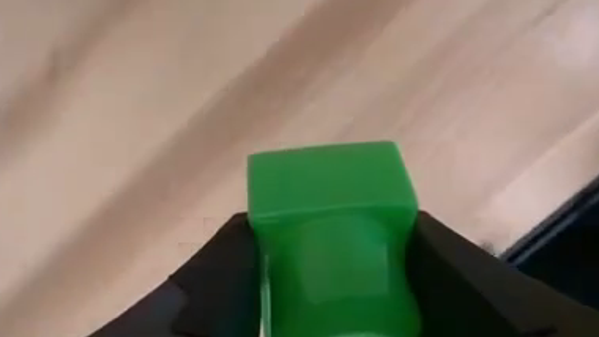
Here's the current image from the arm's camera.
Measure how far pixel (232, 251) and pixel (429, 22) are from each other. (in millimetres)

Straight line: 130 mm.

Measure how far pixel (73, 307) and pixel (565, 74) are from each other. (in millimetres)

Straight line: 224 mm.

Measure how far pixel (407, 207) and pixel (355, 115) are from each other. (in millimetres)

Straight line: 103 mm.

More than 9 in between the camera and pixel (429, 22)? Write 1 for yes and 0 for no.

0

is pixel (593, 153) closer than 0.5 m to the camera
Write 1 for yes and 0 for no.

1

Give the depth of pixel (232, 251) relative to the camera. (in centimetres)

Depth: 8.6 cm.

